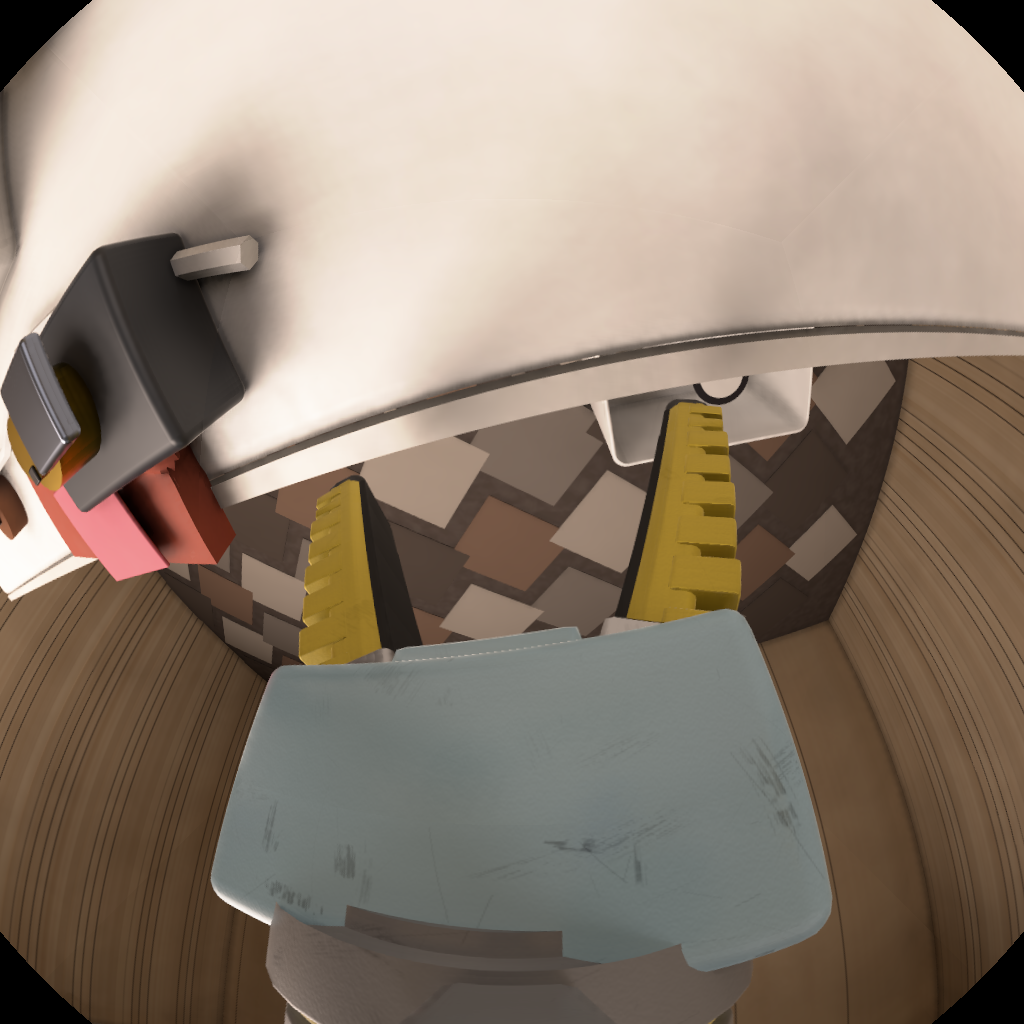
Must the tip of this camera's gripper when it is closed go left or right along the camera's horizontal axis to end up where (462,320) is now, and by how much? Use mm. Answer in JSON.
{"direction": "left", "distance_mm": 19}

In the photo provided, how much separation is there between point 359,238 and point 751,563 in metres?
1.551

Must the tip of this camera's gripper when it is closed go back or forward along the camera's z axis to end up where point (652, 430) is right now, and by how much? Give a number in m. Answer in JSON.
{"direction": "forward", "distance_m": 0.679}

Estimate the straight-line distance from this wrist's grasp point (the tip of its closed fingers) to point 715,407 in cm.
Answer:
7.1

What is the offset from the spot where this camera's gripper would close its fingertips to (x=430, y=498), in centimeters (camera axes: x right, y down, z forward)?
(-23.7, -2.4, 100.0)

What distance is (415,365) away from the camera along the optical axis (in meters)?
0.146

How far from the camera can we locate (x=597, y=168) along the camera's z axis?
99mm

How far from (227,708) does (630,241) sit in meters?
2.511

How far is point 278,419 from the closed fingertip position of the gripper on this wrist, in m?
0.114

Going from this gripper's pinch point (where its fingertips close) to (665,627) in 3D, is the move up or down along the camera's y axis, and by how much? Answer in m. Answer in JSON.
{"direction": "down", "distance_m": 0.030}

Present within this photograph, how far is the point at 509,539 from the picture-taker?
123.2cm

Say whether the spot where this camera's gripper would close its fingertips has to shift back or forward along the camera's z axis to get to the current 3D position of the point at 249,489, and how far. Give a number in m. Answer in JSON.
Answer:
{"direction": "forward", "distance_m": 0.043}

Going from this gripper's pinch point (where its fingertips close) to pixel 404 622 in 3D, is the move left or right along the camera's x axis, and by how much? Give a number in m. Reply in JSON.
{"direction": "left", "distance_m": 0.028}

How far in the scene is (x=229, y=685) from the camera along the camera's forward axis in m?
1.700

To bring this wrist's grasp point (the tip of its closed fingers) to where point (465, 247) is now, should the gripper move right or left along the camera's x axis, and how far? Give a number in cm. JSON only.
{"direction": "left", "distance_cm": 1.7}

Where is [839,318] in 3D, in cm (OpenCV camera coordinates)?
(14.9, -8.8, 12.3)

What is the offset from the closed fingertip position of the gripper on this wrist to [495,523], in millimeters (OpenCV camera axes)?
(-50, 49, 1054)

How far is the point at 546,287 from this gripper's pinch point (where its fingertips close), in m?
0.068

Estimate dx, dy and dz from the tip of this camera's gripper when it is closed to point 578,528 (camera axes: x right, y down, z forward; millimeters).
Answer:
(201, 65, 1062)

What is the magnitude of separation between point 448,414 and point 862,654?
2110 millimetres
